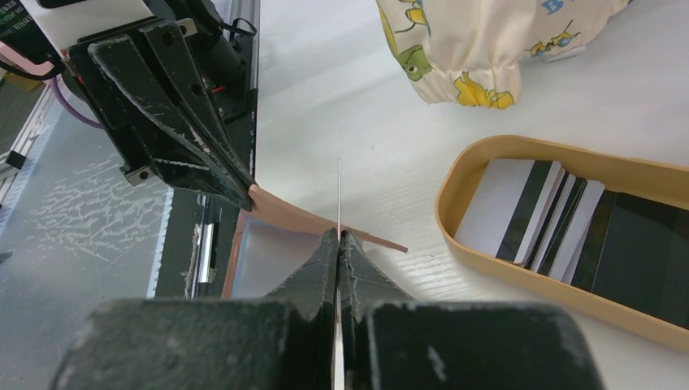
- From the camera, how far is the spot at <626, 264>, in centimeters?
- About 22.7 cm
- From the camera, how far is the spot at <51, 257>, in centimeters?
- About 47.7 cm
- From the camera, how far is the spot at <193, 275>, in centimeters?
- About 36.6 cm
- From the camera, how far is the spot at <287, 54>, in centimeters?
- About 51.9 cm
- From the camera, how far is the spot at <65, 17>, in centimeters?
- About 19.3 cm
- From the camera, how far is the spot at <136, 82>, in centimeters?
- About 20.3 cm
